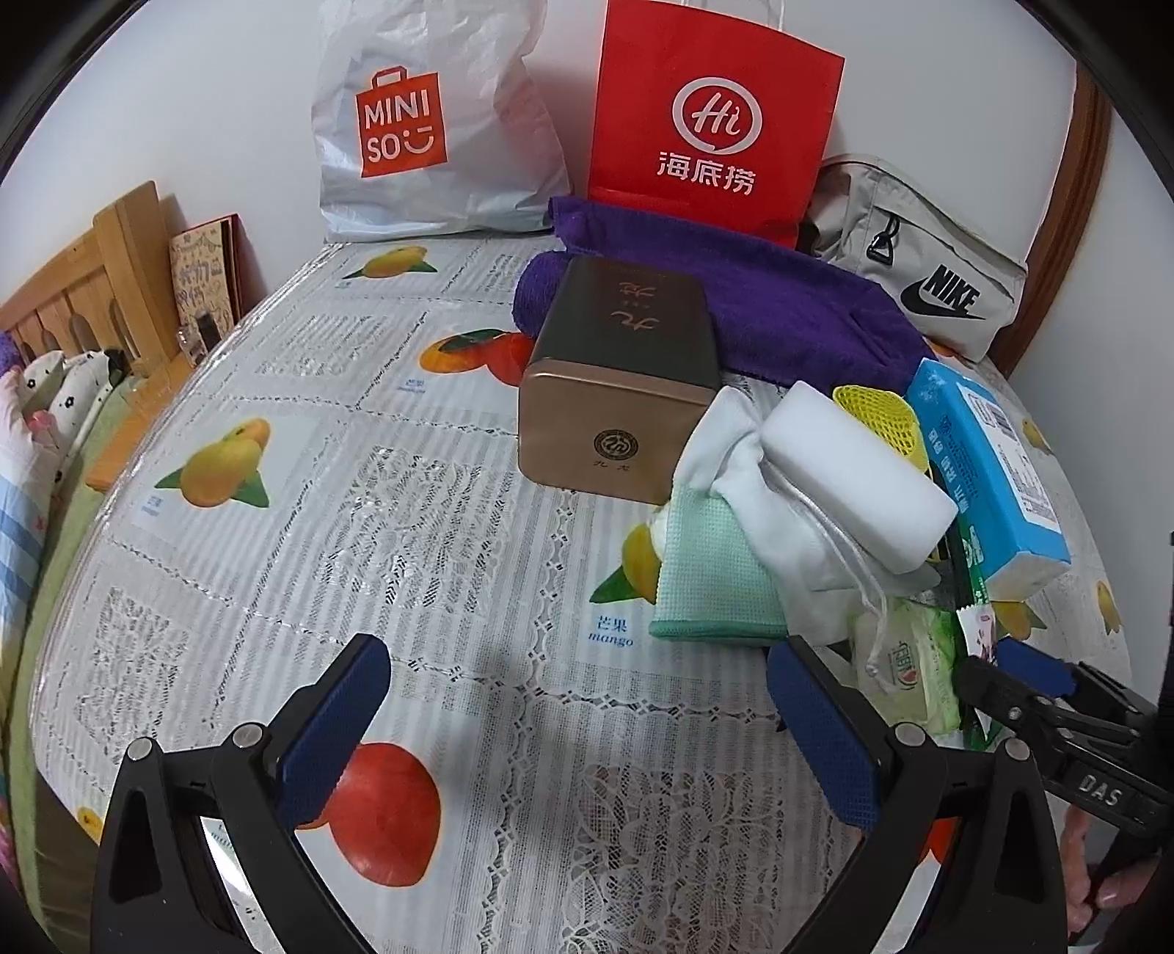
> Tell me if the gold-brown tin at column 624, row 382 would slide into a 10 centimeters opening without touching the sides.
yes
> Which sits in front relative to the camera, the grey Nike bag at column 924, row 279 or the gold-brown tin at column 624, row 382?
The closer one is the gold-brown tin.
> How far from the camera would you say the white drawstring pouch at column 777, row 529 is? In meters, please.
It's 0.153 meters away.
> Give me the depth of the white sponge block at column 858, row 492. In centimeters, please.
The depth is 13.8 centimeters.
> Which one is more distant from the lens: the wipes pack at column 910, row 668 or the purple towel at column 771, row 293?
I think the purple towel.
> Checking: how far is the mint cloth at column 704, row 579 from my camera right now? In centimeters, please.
Somewhere near 16.2 centimeters.
